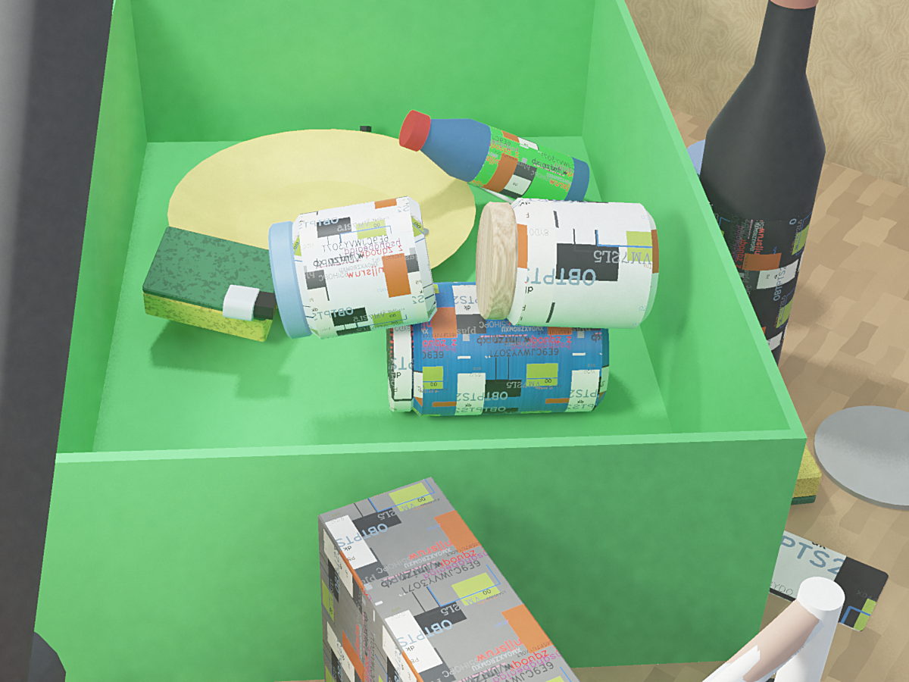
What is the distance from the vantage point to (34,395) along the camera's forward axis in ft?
1.540

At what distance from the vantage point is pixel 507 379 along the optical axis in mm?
904

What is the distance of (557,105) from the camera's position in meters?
1.242

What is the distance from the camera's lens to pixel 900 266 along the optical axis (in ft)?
3.675

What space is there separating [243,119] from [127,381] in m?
0.338

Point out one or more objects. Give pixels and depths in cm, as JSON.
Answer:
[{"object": "jar", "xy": [352, 269], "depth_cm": 83.7}]

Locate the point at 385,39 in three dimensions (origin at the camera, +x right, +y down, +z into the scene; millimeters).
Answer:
(-58, -256, 1189)

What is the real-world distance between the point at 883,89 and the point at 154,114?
62.5 cm

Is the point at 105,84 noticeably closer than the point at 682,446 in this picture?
No

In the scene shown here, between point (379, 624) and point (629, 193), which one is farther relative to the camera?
point (629, 193)

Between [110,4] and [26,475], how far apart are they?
0.187 metres

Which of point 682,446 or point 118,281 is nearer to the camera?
point 682,446

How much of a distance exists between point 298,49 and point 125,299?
28.2cm

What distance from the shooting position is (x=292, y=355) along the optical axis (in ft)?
3.287

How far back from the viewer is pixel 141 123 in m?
1.195

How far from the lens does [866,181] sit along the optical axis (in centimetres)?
122.2

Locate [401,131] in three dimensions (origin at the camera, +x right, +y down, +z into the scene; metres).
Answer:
(-0.042, -0.165, 1.103)

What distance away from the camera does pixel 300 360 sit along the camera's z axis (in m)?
0.998
